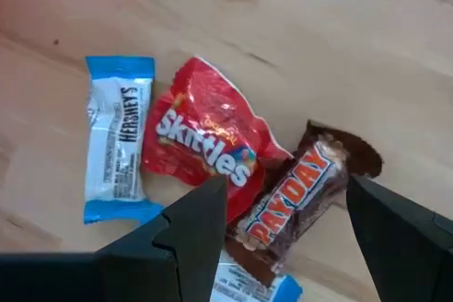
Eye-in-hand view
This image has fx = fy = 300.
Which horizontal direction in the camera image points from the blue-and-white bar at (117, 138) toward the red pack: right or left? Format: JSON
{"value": "right"}
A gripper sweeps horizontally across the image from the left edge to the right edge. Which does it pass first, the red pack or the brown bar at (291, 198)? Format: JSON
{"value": "the red pack"}
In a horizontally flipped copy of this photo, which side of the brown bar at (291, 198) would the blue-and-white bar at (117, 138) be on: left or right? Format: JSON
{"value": "right"}
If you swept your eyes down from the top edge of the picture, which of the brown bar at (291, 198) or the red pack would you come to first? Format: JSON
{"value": "the red pack"}
